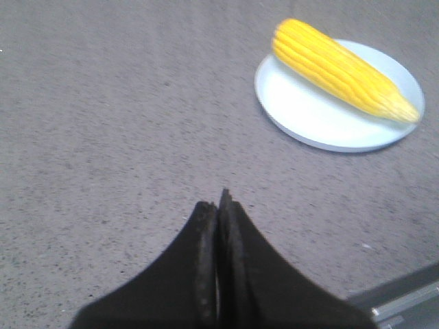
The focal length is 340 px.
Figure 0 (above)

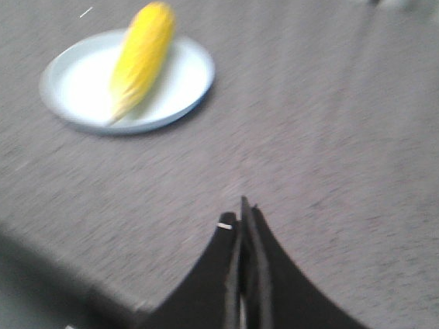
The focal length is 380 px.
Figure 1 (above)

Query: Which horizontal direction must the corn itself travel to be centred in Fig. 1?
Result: right
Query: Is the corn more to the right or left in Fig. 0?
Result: right
